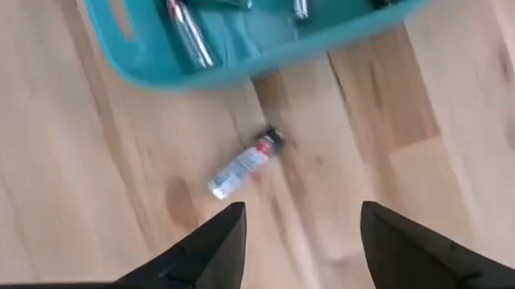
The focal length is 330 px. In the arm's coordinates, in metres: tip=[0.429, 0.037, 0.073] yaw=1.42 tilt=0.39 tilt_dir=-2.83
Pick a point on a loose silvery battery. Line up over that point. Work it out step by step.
Loose silvery battery: at (246, 164)
Spot straight below the gripper: (319, 191)
Offset right in the image: about -0.042 m
Offset up in the image: about 0.015 m
Image right, in the arm's axes = (cos(yaw), sin(yaw)) = (cos(1.42), sin(1.42)) = (0.150, 0.989)
Image up, in the arm's axes = (-sin(yaw), cos(yaw)) = (-0.989, 0.150)
Move = offset right * image right + offset up * image up = -0.042 * (0.150, 0.989) + 0.015 * (-0.989, 0.150) = (-0.021, -0.039) m
New position = tip + move = (0.429, 0.037) + (-0.021, -0.039) = (0.408, -0.002) m
Length of the move = sqrt((-0.021)^2 + (-0.039)^2) = 0.044 m
Lined up to begin with (within 0.02 m)? 0.044 >= 0.02, so no
